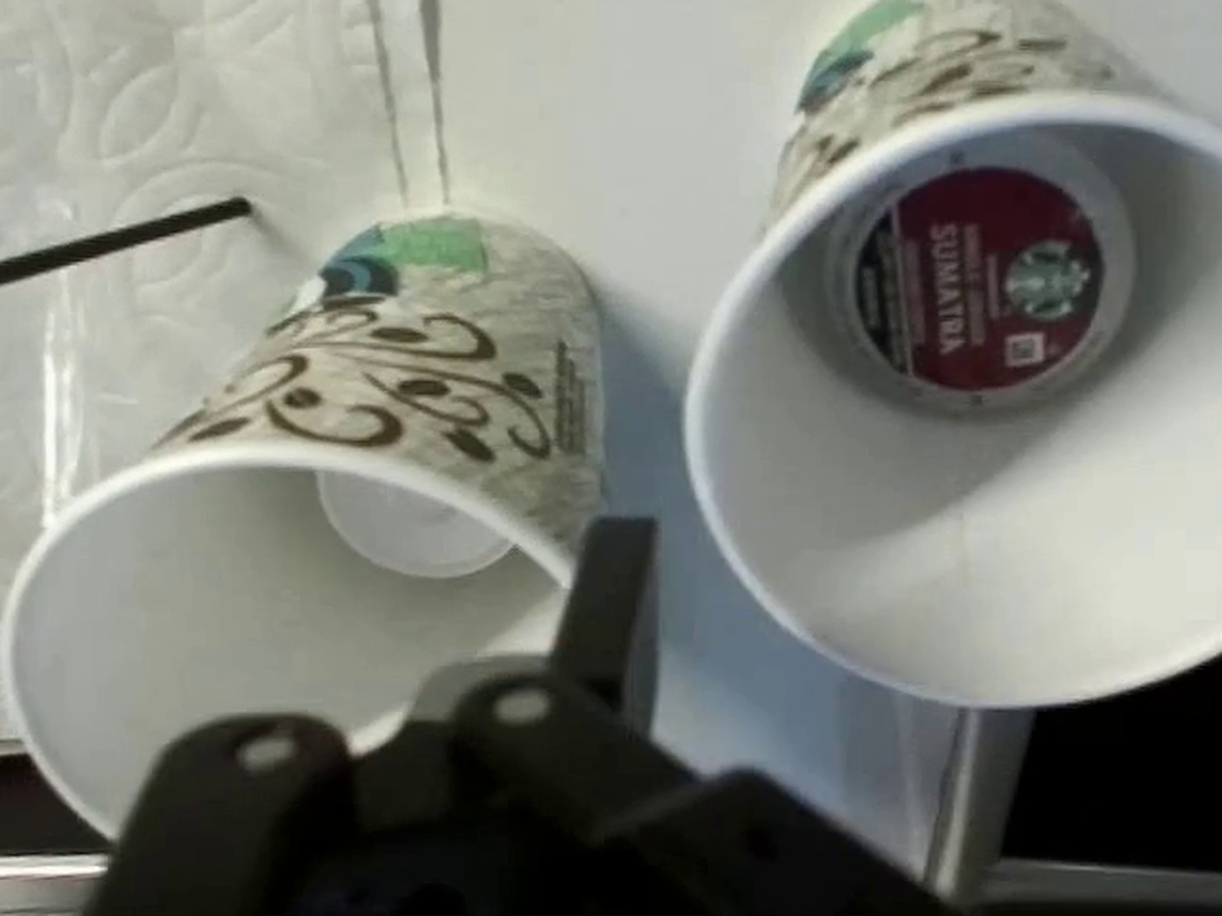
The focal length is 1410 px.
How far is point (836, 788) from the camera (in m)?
0.372
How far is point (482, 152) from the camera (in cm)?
27.7
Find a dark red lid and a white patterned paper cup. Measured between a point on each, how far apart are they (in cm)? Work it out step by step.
Dark red lid: pixel (988, 274), depth ≈ 23.1 cm
White patterned paper cup: pixel (1178, 497), depth ≈ 21.5 cm
Difference in the image plane ≈ 4.5 cm
Depth difference = 23.1 − 21.5 = 1.6 cm
Straight-line distance = √(difference in the image plane² + depth difference²) = √(4.5² + 1.6²) = 4.8 cm
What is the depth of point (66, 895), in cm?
33.5
